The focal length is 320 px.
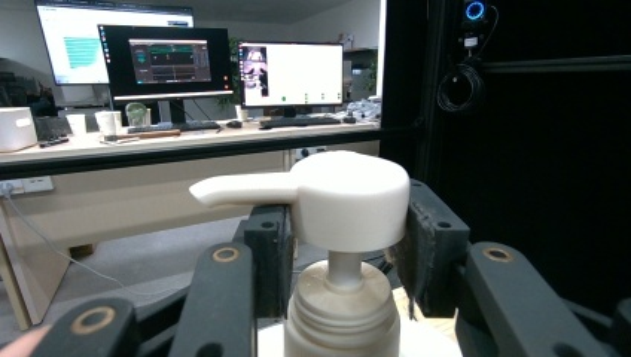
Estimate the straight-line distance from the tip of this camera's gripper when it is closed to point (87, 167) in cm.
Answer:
97.5

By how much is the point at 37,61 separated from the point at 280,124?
4107mm

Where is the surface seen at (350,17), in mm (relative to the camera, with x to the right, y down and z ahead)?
(554, -2596, 5160)

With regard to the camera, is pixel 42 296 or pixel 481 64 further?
pixel 42 296

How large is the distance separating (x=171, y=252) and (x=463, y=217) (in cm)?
160.2

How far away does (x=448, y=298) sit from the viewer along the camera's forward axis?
0.262ft

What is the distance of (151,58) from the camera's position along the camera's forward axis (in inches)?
62.14

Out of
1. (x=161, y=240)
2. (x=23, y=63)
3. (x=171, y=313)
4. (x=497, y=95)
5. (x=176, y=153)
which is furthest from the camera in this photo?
(x=23, y=63)

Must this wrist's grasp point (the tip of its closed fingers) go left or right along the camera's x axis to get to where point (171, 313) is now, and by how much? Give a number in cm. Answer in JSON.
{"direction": "left", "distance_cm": 4.0}

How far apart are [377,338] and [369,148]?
1.749m

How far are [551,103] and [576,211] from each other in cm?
34.5

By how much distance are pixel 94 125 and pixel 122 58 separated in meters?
0.357

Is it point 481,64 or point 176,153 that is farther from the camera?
point 481,64

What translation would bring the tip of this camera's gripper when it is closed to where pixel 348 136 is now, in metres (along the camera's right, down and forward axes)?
(0.115, -0.169, 1.108)

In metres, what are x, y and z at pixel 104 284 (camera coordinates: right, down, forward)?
(-1.059, 0.533, 1.610)

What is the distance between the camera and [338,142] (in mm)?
1208

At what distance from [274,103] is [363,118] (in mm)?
514

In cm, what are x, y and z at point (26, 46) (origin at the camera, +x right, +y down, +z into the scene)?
(-350.6, -159.9, 388.6)

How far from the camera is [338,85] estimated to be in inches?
74.05

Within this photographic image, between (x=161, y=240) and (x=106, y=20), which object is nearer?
(x=161, y=240)

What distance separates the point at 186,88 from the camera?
1.682 metres

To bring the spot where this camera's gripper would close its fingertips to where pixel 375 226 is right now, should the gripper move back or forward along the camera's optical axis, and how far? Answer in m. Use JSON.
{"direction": "back", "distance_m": 0.029}

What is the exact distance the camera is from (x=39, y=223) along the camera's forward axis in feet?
4.158

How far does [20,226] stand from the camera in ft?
4.081

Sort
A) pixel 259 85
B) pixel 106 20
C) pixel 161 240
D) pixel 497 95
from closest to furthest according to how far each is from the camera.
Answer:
1. pixel 497 95
2. pixel 259 85
3. pixel 161 240
4. pixel 106 20

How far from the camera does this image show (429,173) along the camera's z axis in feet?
4.503

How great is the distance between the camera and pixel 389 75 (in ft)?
4.194
